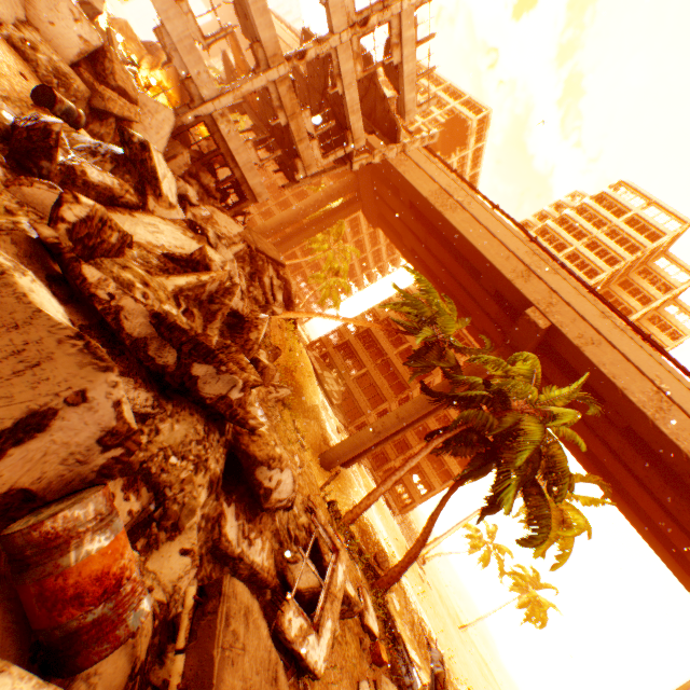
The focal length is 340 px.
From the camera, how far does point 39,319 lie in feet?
7.61

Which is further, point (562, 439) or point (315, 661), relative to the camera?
point (562, 439)

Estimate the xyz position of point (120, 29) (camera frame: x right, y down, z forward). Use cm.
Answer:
(-1330, -1865, 2041)

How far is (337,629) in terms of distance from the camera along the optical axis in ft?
22.0

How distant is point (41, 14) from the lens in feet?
28.7

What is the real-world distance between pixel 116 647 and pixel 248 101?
2794cm

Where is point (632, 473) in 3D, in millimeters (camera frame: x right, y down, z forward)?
(19051, 8542, 22875)

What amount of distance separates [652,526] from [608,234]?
36448 mm

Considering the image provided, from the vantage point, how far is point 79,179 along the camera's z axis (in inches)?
225

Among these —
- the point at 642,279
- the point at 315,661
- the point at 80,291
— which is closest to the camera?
the point at 80,291

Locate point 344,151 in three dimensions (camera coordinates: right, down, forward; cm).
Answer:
(-3, -1053, 1877)

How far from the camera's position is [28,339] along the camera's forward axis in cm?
229

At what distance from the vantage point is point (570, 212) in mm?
45062

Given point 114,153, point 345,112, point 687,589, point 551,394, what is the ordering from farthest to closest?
point 687,589, point 345,112, point 551,394, point 114,153

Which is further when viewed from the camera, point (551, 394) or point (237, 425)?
point (551, 394)

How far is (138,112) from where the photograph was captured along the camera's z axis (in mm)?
10711

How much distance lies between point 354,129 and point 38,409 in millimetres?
19682

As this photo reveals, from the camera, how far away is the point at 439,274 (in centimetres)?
3381

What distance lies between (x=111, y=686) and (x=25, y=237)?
13.1ft

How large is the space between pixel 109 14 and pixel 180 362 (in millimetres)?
27879

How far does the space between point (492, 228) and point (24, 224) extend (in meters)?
26.8

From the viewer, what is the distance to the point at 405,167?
30.0m

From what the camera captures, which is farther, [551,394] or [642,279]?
[642,279]
